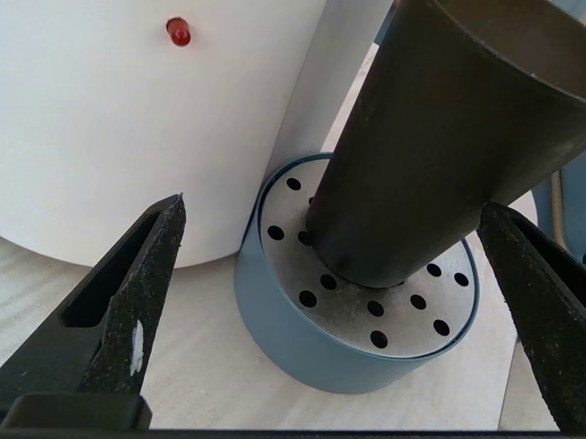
The z-distance from the camera to the cup located at column 454, row 140 is 109 mm.
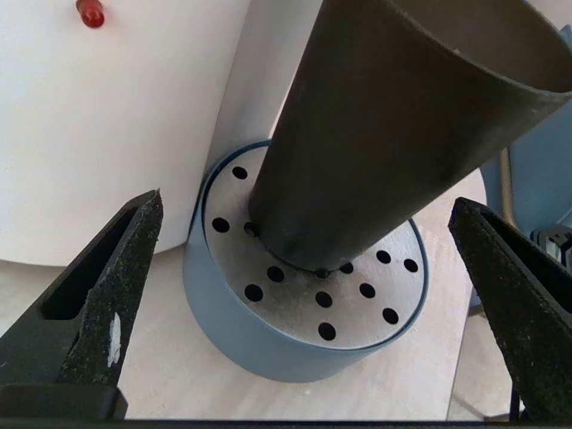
The z-distance from the camera to the surface at column 313, row 249 is 162 mm.
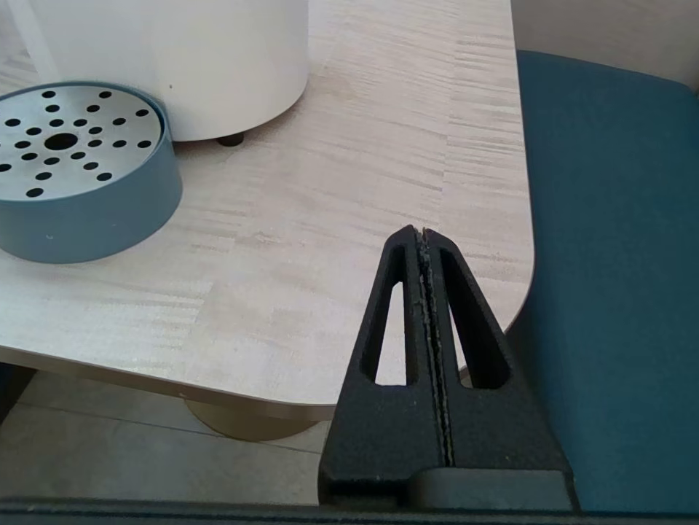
The z-distance from the camera to the drip tray located at column 60, row 171 is 256 mm.
